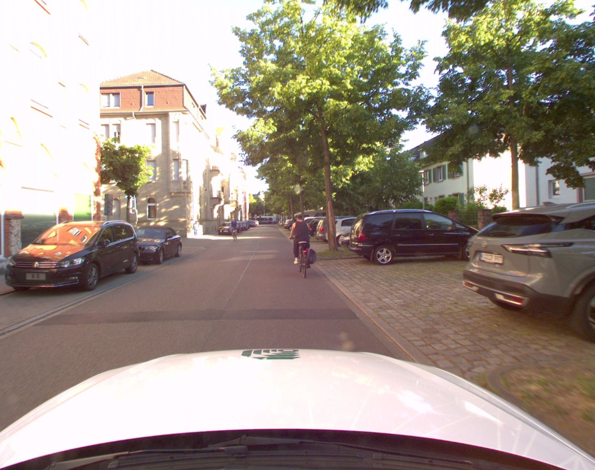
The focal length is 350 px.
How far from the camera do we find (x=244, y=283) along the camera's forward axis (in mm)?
8460

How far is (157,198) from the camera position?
3194cm

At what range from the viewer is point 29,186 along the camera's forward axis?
35.4 ft

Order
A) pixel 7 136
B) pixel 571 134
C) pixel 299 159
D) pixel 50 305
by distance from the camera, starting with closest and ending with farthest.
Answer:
1. pixel 50 305
2. pixel 7 136
3. pixel 571 134
4. pixel 299 159

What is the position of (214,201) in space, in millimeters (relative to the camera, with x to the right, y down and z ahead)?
(-10781, -4287, 43652)

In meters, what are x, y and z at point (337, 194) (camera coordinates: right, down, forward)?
(3.73, -3.94, 34.64)

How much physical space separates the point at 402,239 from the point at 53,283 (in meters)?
9.70

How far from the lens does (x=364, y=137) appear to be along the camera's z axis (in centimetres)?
1290

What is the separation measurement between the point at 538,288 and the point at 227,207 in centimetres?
6125

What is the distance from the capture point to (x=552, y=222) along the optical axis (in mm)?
4489

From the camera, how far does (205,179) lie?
135 ft

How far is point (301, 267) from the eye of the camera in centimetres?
990

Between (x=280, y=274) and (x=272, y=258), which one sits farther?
(x=272, y=258)

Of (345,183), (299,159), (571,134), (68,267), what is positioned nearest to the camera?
(68,267)

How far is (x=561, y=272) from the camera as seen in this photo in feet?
14.1

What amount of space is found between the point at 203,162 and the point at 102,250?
107ft

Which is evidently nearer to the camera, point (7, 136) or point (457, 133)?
point (7, 136)

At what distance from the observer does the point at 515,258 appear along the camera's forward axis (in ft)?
15.1

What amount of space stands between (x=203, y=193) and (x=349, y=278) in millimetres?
32851

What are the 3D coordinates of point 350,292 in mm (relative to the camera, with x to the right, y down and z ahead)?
(1064, 1173, 7488)

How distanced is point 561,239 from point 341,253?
9.90 metres

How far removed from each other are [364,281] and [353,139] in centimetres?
754
